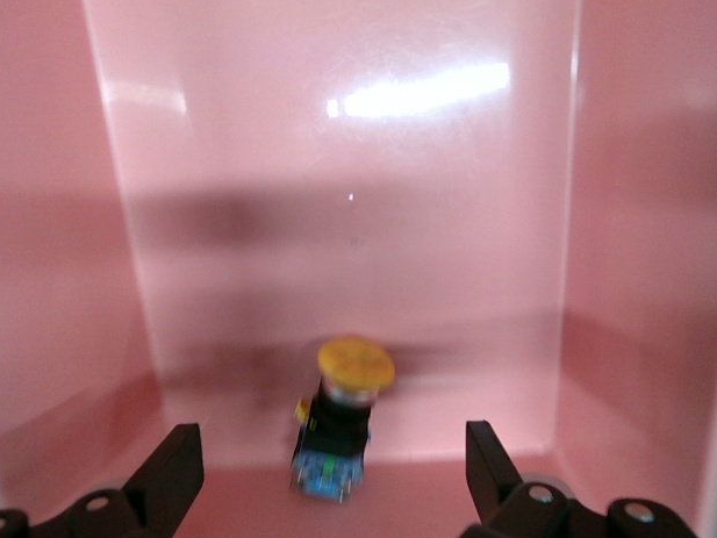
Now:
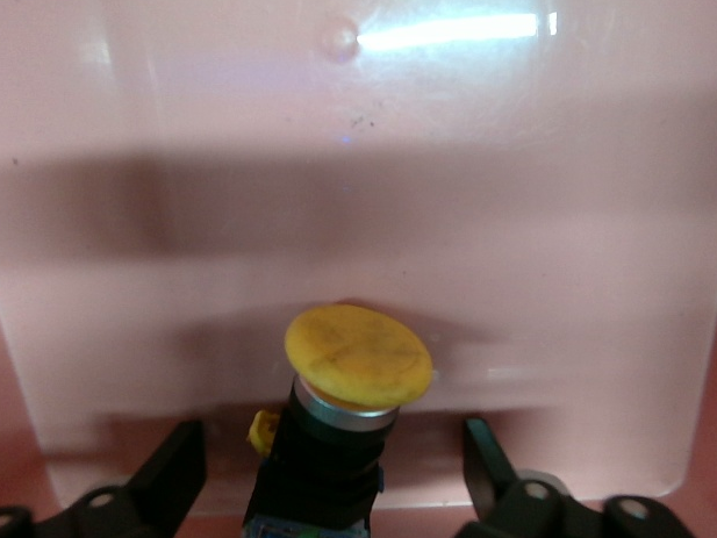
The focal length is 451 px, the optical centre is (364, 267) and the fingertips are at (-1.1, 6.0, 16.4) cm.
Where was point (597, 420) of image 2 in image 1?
[498, 400]
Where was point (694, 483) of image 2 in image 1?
[559, 442]
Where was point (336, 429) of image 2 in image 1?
[343, 407]
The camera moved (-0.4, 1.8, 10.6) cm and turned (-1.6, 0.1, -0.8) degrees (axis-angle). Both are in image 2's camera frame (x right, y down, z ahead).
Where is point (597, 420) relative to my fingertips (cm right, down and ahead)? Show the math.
Same point in image 1: (498, 400)
Lens distortion: small
Corrected for the turn = (498, 400) rotated by (1.6, -0.1, 0.8) degrees = (494, 388)
Parallax in x = 494 - 597 = -103 px
Pixels from centre = 494 - 364 = 130 px
Depth = (focal length · move right - pixels from centre · move ahead) / parallax = (451 · (-0.4) - 130 · 10.6) / (-103) = (-180.4 - 1378) / (-103) = -1558.4 / (-103) = 15.1 cm
Right of the camera = (x - centre x) · depth / focal length = (597 - 364) · 15.1 / 451 = 7.8 cm
Down from the camera = (y - centre y) · depth / focal length = (420 - 267) · 15.1 / 451 = 5.1 cm
Offset = (right, down, depth) - fingertips = (7.8, 5.1, 15.1) - (-1.1, 6.0, 16.4) = (8.9, -0.9, -1.3) cm
Between the fingers? no
